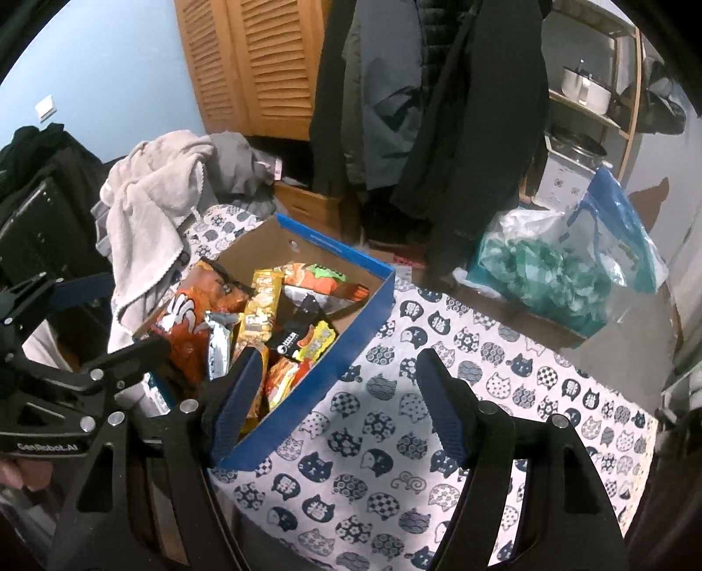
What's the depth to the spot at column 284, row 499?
Close to 244 millimetres.
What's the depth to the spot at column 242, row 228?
Close to 590 millimetres.
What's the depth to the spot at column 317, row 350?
Close to 332 millimetres.
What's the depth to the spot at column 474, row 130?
Close to 358 millimetres.
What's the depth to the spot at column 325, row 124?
Close to 589 millimetres.
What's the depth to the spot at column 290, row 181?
Close to 1021 millimetres.
